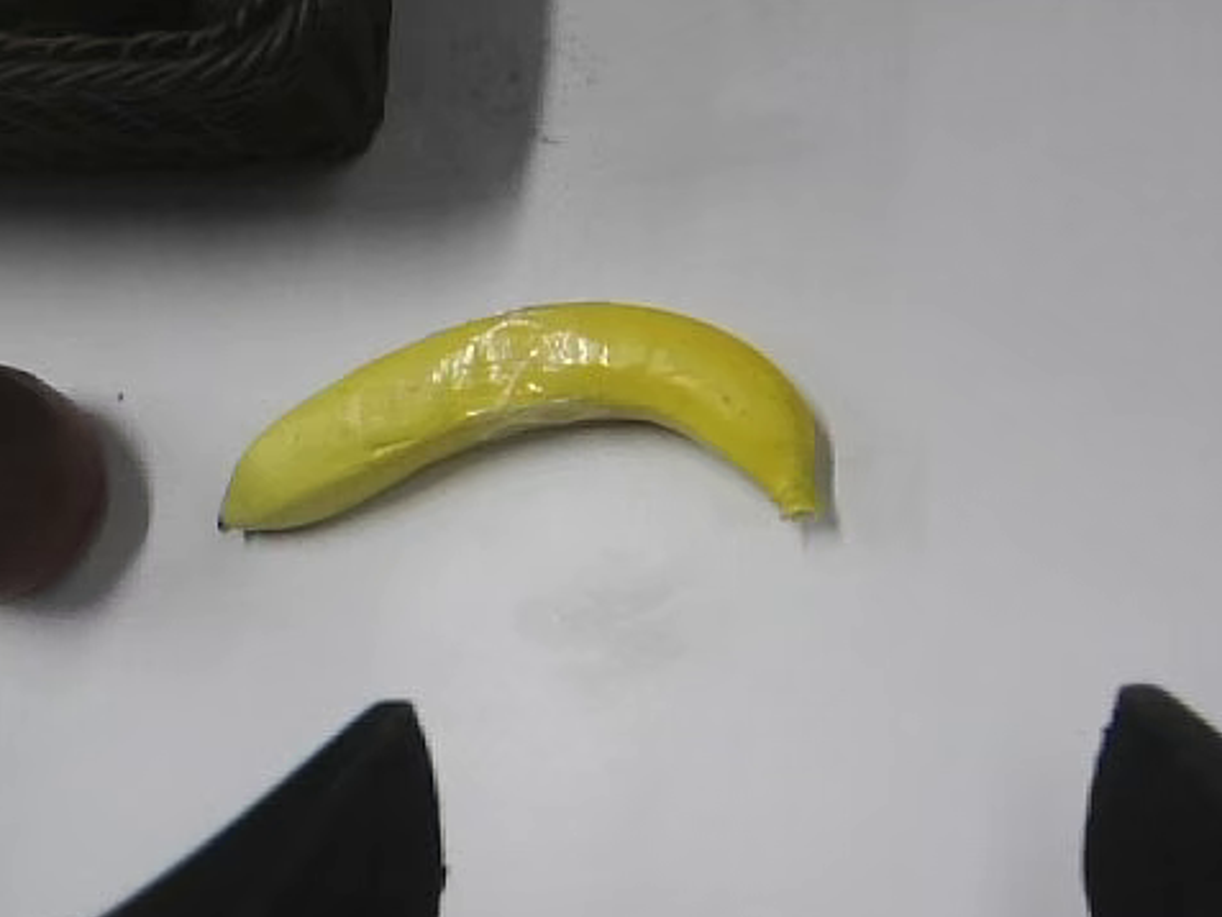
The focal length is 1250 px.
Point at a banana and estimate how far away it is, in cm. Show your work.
Pixel: (531, 367)
Opposite edges: (280, 419), (805, 406)
Size in pixels = sqrt((805 - 280)**2 + (419 - 406)**2) = 525 px
Physical size ~ 15.6 cm
Depth = focal length * physical size / size in pixels = 1250 * 15.6 / 525 = 37.1 cm
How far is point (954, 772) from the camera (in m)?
0.362
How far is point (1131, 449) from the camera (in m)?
0.374
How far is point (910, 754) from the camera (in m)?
0.365
